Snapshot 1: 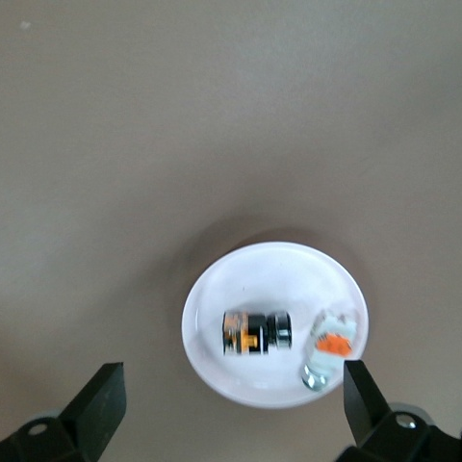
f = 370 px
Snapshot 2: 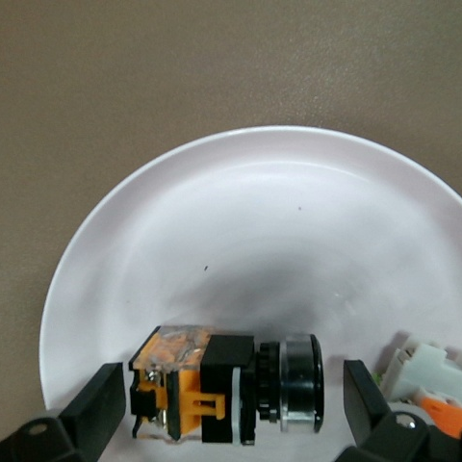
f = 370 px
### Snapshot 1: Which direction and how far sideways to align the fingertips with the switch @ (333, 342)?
I need to move sideways to line up with the switch @ (333, 342), and the move is 8.6cm to the right.

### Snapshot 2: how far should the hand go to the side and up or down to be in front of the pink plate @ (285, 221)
The horizontal and vertical correction to target the pink plate @ (285, 221) is 2.2cm to the right and 6.5cm up.

